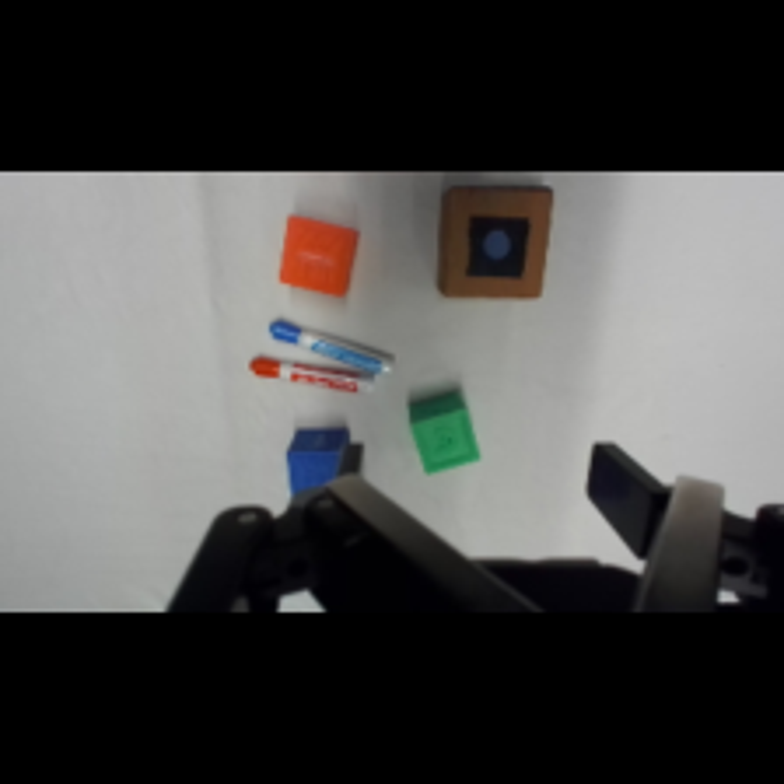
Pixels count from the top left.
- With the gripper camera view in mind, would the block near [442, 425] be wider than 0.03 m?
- yep
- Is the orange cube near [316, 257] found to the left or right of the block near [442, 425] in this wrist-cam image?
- left
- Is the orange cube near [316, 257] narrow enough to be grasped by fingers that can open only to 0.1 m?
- yep
